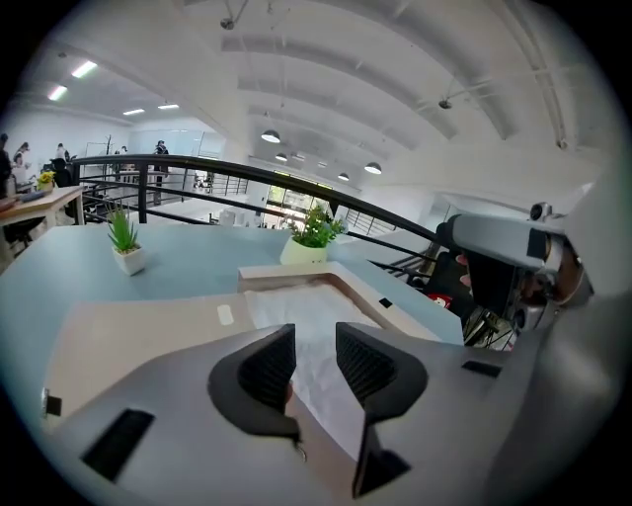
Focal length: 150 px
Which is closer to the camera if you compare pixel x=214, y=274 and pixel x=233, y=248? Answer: Pixel x=214, y=274
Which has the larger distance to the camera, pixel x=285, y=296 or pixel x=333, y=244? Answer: Pixel x=333, y=244
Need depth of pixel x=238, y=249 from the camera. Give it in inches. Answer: 15.5 inches
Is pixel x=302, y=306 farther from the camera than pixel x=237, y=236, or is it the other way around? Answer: Pixel x=237, y=236
